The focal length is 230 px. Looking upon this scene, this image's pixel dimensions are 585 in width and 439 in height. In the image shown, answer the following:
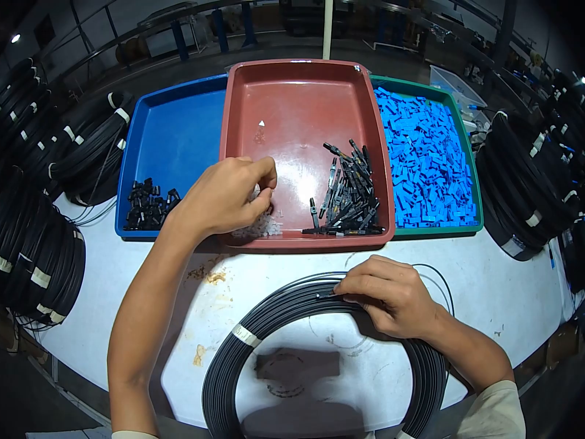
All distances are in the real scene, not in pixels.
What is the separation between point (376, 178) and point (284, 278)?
21.9 cm

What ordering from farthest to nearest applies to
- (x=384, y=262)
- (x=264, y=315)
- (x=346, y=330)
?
(x=346, y=330), (x=264, y=315), (x=384, y=262)

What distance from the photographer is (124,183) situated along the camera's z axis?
13.58 inches

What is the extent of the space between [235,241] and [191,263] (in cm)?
8.7

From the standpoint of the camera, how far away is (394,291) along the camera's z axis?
0.19m

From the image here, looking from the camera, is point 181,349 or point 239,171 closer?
point 239,171

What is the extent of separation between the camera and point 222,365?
0.21 m

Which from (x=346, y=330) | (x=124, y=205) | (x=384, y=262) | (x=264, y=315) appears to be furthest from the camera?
(x=124, y=205)

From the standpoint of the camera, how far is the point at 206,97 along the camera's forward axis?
0.39 metres

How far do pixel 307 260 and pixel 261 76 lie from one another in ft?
1.22

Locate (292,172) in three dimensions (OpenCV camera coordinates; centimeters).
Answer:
(0.0, -7.9, 37.1)

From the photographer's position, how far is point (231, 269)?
1.078ft

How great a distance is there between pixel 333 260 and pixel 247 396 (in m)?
0.24

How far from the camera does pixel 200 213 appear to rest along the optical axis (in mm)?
224

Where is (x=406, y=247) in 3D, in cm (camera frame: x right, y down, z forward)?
(19.5, 4.6, 34.6)

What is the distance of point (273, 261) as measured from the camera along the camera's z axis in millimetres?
336

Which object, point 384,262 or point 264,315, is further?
point 264,315

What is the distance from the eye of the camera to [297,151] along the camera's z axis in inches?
14.97

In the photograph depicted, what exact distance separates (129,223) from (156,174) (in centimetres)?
11.2

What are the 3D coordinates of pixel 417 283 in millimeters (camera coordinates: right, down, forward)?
(130, 65, 199)

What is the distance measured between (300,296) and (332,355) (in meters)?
0.11

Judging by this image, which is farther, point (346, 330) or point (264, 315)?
point (346, 330)

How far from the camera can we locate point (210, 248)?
34.1 centimetres
